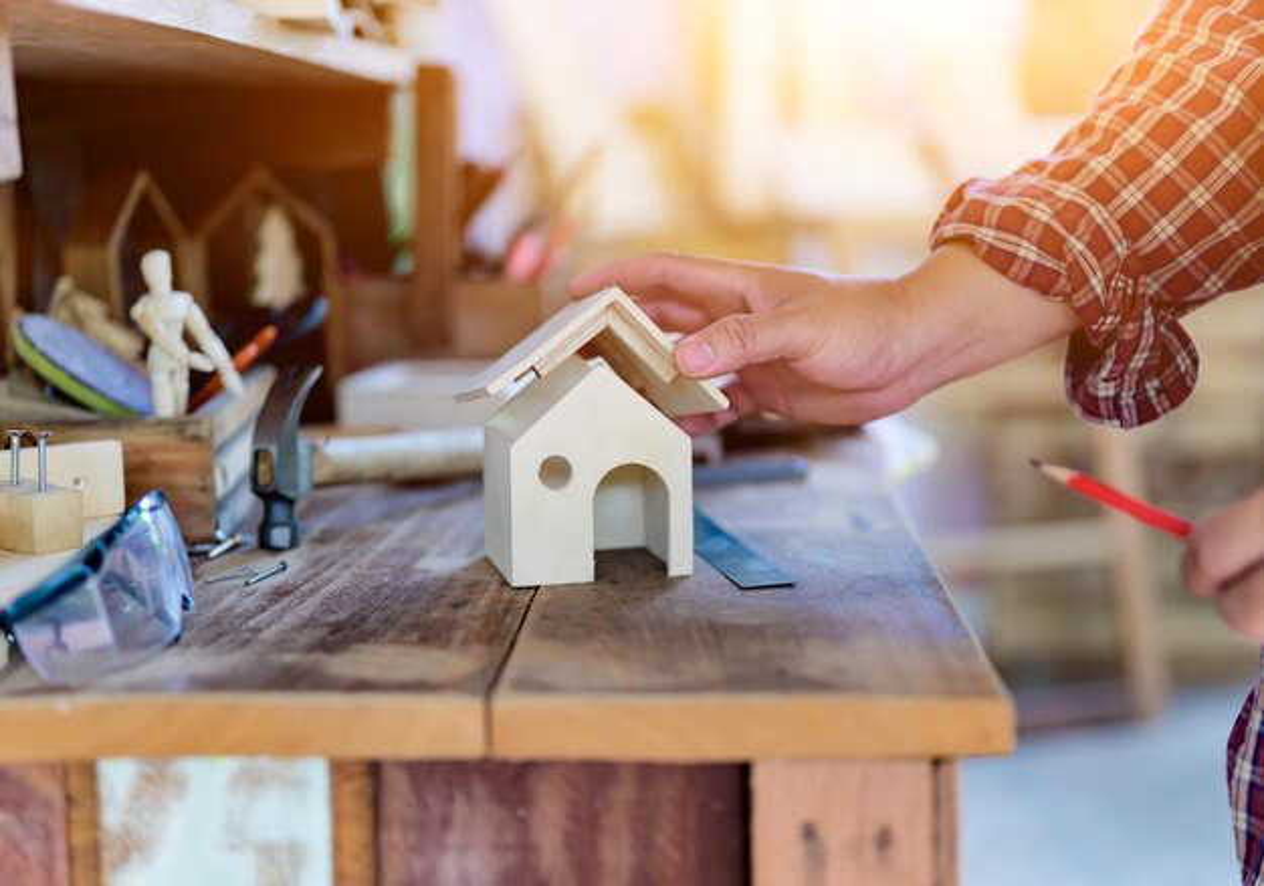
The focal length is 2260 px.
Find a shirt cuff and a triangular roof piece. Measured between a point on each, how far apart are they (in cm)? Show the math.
Shirt cuff: pixel (1083, 279), depth ≈ 111.5 cm
Triangular roof piece: pixel (612, 346), depth ≈ 109.4 cm
Offset in the image plane ≈ 23.5 cm
Depth offset = 111.5 - 109.4 = 2.1 cm
Total distance = √(offset in the image plane² + depth offset²) = √(23.5² + 2.1²) = 23.6 cm
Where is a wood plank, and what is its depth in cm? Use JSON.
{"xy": [758, 646], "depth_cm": 93.2}
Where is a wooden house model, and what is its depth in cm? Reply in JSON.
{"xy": [590, 447], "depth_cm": 104.1}
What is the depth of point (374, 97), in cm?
153.4
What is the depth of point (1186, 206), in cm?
113.2
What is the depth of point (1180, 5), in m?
1.157
